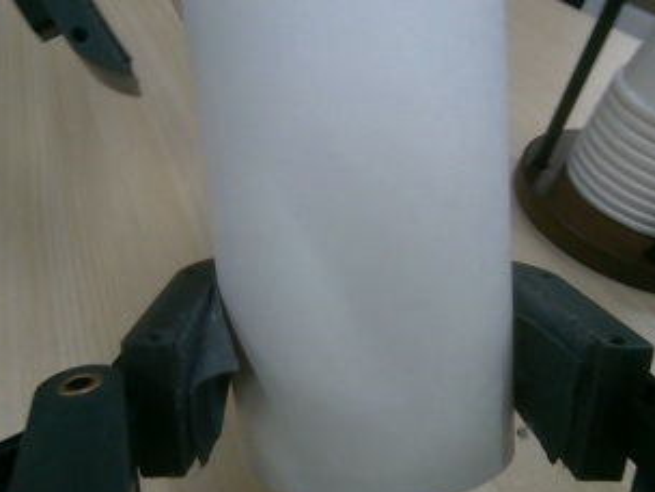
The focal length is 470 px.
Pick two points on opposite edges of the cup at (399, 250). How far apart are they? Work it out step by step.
Real size ≈ 4.5 cm
Edges: (213, 255), (508, 248)
Size in the image = √((508 - 213)² + (255 - 248)²) = 295 px
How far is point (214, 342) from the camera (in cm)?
6.9
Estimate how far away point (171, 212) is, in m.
0.191
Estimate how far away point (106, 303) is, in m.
0.157
